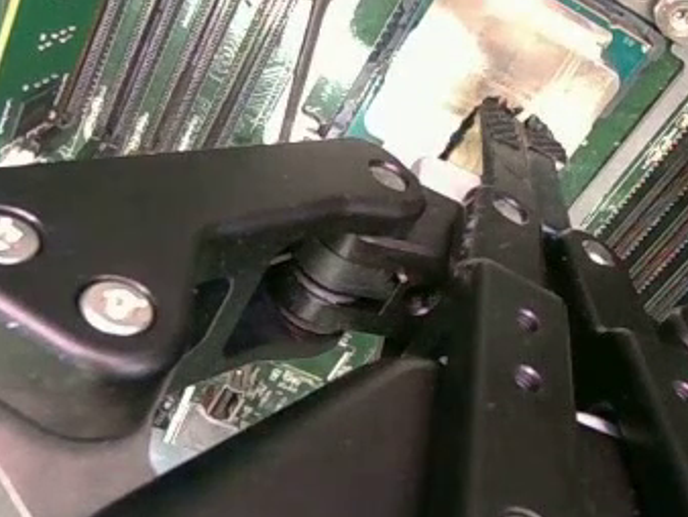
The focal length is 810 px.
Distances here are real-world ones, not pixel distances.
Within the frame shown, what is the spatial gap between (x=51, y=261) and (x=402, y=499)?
0.04 meters

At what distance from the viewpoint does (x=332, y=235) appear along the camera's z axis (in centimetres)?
10.4

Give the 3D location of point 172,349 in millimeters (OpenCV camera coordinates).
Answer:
(-14, 8, 72)

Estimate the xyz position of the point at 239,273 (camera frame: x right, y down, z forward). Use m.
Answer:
(-0.012, 0.002, 0.096)

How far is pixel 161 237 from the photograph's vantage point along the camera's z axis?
82mm

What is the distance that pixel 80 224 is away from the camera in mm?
78

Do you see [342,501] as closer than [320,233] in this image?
Yes

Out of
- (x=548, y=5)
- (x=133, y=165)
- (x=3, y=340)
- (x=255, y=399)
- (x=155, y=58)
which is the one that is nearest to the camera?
(x=3, y=340)

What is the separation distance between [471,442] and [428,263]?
0.139 feet

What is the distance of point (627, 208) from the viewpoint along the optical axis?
18.3 centimetres

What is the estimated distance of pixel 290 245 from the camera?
0.357 feet

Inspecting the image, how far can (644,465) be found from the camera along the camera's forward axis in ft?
0.28

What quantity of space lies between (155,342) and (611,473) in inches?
1.91

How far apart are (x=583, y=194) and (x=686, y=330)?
73mm

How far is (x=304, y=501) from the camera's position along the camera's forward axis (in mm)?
66

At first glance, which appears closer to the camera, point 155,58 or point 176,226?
point 176,226

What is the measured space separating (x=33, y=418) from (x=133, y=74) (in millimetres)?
119

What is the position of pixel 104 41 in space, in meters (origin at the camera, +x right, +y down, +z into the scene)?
(-0.049, -0.045, 0.170)

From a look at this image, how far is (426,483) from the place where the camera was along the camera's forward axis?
0.07 metres

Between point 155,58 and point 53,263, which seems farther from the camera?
point 155,58

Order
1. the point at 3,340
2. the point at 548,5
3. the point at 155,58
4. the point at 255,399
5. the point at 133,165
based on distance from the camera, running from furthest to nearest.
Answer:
the point at 255,399
the point at 155,58
the point at 548,5
the point at 133,165
the point at 3,340

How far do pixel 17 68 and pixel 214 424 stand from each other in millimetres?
127

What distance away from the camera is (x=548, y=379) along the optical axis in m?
0.08
